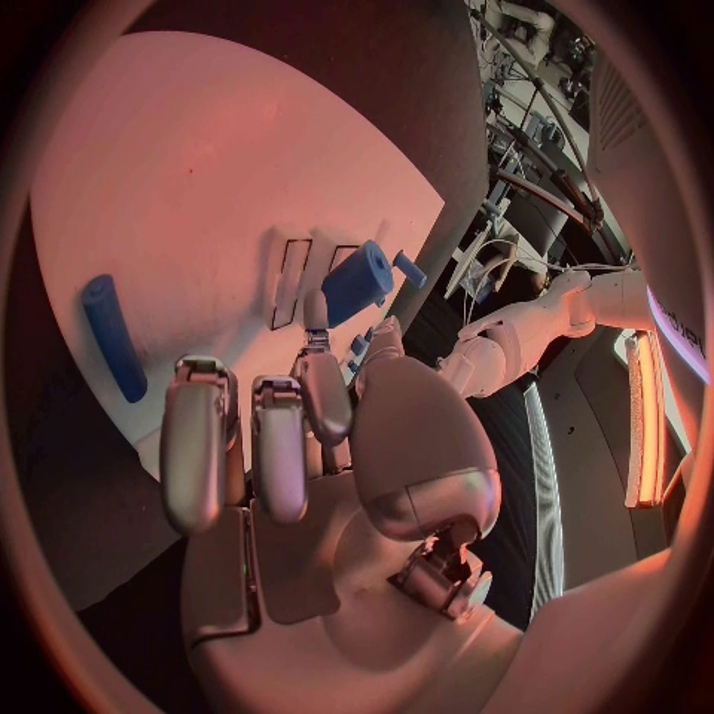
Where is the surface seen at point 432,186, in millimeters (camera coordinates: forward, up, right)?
(199, 166, 98)

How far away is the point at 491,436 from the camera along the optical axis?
141.7 centimetres

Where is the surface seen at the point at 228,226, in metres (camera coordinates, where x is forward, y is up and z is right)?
(0.076, 0.049, -0.058)

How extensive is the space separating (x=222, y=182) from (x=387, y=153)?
116mm

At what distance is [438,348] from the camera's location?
5.573 ft

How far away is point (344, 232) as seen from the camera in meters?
0.141

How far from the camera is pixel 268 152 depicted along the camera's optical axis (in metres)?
0.067

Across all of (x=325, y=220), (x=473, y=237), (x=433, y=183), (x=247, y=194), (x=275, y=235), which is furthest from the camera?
(x=473, y=237)

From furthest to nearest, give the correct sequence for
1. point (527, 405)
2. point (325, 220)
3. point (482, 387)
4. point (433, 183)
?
point (527, 405)
point (482, 387)
point (433, 183)
point (325, 220)

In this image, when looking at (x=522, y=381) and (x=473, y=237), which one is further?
(x=522, y=381)

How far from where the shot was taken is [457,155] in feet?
0.639

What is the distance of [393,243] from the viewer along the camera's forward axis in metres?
0.211

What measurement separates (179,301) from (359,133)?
12.4 cm

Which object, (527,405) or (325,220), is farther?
(527,405)

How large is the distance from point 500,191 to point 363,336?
49.66 inches

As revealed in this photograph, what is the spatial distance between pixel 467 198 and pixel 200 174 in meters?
0.478

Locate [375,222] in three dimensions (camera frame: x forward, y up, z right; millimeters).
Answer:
(163, 96, 21)

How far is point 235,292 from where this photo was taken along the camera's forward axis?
3.98 inches

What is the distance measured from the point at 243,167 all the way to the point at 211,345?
0.277ft

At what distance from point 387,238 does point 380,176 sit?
0.229 ft

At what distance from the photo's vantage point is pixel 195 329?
9.1 cm

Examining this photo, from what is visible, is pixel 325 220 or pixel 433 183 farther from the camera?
pixel 433 183

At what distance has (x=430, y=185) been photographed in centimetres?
19.3
